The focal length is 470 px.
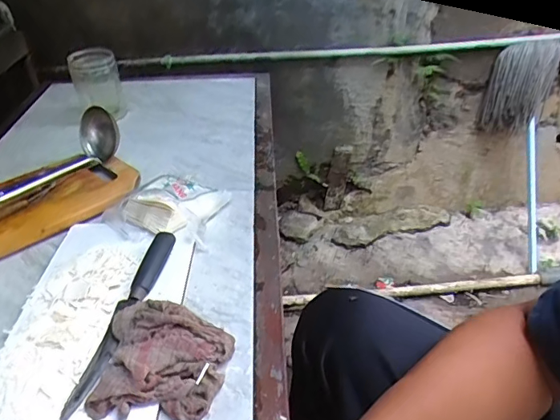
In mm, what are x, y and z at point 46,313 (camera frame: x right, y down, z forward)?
(-264, 118, 532)

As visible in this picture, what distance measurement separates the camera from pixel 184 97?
1.02m

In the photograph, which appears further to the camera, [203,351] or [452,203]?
[452,203]

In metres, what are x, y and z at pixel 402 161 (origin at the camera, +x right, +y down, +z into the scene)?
(0.429, -0.170, 1.645)

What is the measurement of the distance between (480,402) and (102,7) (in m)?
1.27

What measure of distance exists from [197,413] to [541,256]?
1.44 metres

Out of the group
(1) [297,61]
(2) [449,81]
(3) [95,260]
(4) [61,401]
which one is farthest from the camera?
(2) [449,81]

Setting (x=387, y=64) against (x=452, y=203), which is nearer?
(x=387, y=64)

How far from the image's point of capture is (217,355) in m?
0.48

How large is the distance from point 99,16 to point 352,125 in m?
0.81

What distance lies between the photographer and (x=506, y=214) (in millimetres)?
1706

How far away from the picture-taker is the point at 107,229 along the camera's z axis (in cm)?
65.8

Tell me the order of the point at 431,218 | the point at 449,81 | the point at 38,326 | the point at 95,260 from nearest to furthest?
the point at 38,326
the point at 95,260
the point at 449,81
the point at 431,218

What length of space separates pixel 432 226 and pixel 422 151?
10.61 inches

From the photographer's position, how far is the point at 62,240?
654mm

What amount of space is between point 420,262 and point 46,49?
129.4 cm

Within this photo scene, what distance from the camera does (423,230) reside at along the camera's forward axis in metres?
1.65

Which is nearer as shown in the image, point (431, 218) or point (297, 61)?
point (297, 61)

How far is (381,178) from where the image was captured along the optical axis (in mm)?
1658

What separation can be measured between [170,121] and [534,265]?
4.083ft

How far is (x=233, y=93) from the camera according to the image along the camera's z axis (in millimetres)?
1024

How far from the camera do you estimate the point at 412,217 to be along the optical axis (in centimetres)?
167.0

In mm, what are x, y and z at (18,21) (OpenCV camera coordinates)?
(-668, -482, 1196)
